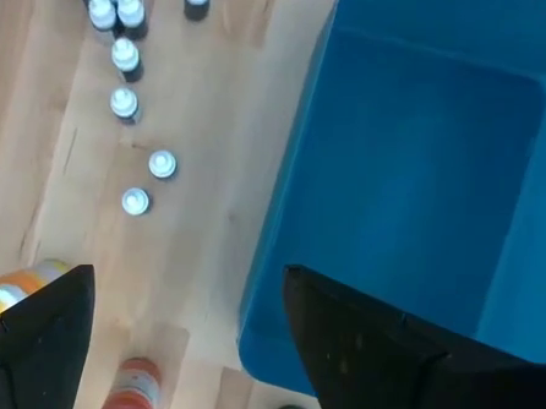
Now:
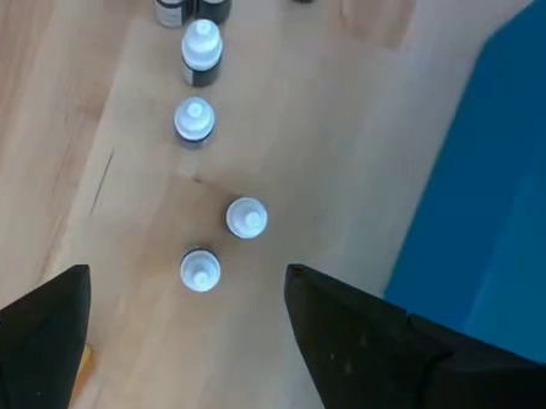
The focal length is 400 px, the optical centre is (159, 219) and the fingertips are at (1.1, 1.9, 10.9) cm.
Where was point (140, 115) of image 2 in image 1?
[92, 105]
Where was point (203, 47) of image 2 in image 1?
[124, 56]
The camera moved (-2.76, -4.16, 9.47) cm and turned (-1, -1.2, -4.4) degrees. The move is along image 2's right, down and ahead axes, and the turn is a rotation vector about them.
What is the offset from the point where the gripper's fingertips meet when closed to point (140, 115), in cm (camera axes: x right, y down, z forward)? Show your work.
Same point in image 1: (92, 105)
Lens distortion: small
Without the rotation = (92, 105) rotated by (1, 1.2, 4.4) degrees = (109, 93)
Parallax in x = 109 - 140 = -31 px
Pixels from centre = 109 - 159 = -50 px
Depth = (focal length × move right - pixels from centre × move ahead) / parallax = (400 × (-2.76) - (-50) × 9.47) / (-31) = (-1104 - (-473.5)) / (-31) = -630.5 / (-31) = 20.3 cm
Right of the camera = (x - centre x) × depth / focal length = (140 - 159) × 20.3 / 400 = -1.0 cm
Down from the camera = (y - centre y) × depth / focal length = (115 - 219) × 20.3 / 400 = -5.3 cm
Offset = (right, down, depth) - fingertips = (-1.0, -5.3, 20.3) - (1.1, 1.9, 10.9) = (-2.1, -7.2, 9.4) cm
Is that point where the fingertips would close? no
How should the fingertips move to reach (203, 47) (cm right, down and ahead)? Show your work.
Same point in image 1: (124, 56)
Lens distortion: small
Without the rotation = (124, 56) rotated by (1, 1.2, 4.4) degrees = (145, 46)
Parallax in x = 145 - 203 = -58 px
Pixels from centre = 145 - 159 = -14 px
Depth = (focal length × move right - pixels from centre × move ahead) / parallax = (400 × (-2.76) - (-14) × 9.47) / (-58) = (-1104 - (-132.58)) / (-58) = -971.42 / (-58) = 16.7 cm
Right of the camera = (x - centre x) × depth / focal length = (203 - 159) × 16.7 / 400 = 1.8 cm
Down from the camera = (y - centre y) × depth / focal length = (47 - 219) × 16.7 / 400 = -7.2 cm
Offset = (right, down, depth) - fingertips = (1.8, -7.2, 16.7) - (1.1, 1.9, 10.9) = (0.7, -9.1, 5.8) cm
Is that point where the fingertips would close? no
